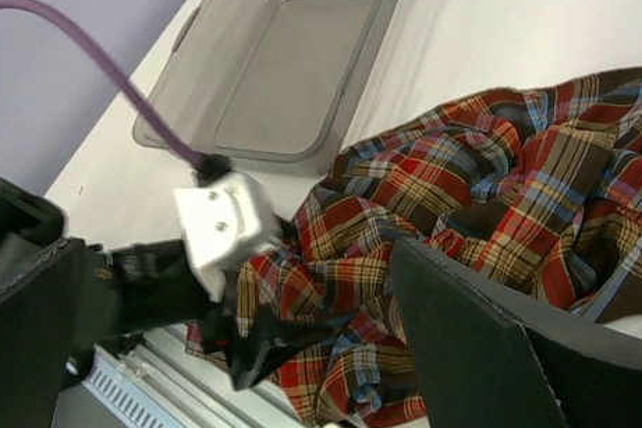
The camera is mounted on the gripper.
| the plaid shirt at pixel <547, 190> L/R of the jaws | Right |
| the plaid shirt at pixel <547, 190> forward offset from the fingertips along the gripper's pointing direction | 15.9 cm |
